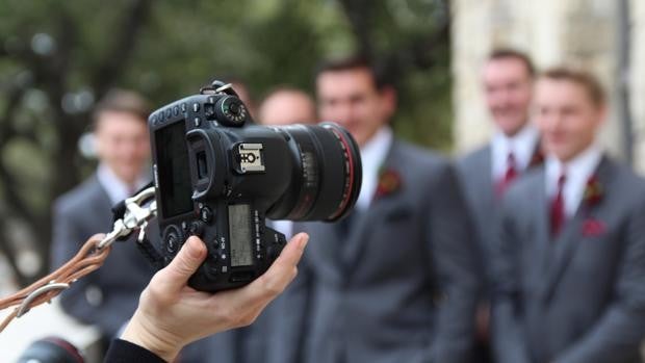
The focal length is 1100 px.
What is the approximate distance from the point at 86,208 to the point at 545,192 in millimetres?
1936

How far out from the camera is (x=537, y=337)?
3.90m

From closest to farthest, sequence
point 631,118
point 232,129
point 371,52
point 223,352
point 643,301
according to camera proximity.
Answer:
1. point 232,129
2. point 643,301
3. point 223,352
4. point 631,118
5. point 371,52

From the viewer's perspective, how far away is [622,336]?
3691 mm

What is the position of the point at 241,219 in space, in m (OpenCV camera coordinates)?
(-0.15, 0.07, 2.01)

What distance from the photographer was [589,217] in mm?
3836

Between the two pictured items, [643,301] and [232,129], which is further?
[643,301]

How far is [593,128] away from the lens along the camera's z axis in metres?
4.03

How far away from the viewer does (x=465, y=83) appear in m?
7.44

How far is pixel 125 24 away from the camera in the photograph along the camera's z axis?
12.8m

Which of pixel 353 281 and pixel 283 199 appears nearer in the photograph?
pixel 283 199

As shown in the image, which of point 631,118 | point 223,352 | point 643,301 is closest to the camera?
point 643,301

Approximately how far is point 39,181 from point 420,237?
44.2ft

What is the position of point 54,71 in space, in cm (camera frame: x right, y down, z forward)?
(-312, -128, 1284)

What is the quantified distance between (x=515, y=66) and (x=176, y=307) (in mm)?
3028

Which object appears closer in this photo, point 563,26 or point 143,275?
point 143,275

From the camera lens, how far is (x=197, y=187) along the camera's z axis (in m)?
1.97

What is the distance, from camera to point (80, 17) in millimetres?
12156

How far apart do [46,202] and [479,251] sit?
36.0 ft

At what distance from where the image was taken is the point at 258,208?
204cm

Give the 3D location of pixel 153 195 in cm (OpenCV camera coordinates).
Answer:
(-34, 3, 221)

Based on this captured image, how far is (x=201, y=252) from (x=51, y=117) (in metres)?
12.3

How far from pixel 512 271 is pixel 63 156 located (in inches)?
403
